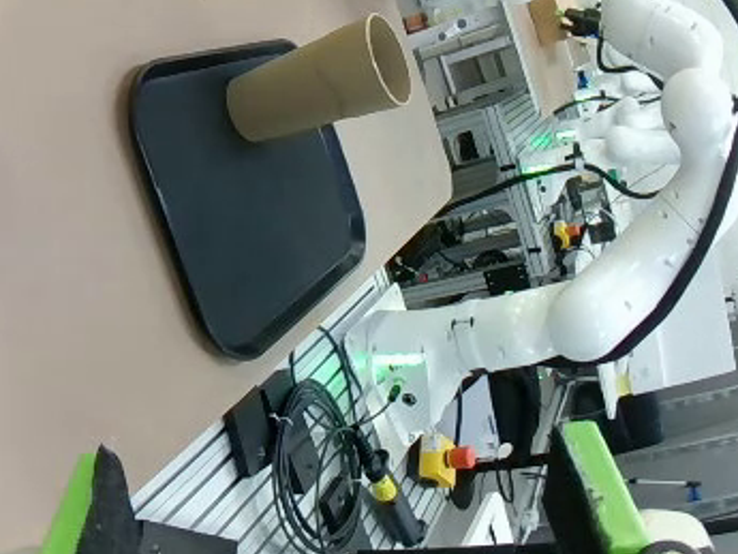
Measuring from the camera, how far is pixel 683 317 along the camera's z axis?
7.861 feet

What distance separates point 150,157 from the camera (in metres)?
0.582

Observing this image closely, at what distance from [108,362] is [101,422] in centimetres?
4.3

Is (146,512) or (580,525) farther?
(146,512)

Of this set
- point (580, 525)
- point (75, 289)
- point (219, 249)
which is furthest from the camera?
point (219, 249)

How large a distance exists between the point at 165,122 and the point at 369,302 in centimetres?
65.5

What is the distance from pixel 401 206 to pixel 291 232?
30.0 cm

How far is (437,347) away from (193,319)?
0.591 m

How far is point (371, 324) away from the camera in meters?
1.204

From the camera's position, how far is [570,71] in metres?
3.105

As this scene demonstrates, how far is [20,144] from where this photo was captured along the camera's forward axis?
0.474 meters

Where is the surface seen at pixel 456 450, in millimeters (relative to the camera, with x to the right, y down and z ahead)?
(152, 295, 1297)

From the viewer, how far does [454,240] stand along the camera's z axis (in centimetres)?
294.6

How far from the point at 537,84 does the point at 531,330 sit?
153.0 cm

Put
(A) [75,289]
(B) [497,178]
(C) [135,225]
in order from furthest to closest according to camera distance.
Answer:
(B) [497,178]
(C) [135,225]
(A) [75,289]

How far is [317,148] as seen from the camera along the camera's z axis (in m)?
0.851

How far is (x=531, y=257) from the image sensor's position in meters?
2.618

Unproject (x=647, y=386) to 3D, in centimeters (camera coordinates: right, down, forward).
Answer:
(93.5, 37.1, 247.7)

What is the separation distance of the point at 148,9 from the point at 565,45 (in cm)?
279.8

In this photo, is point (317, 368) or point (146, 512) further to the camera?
point (317, 368)

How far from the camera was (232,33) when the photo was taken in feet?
2.432

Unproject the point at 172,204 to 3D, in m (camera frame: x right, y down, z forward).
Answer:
(-0.157, -0.058, 0.606)

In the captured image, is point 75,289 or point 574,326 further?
point 574,326
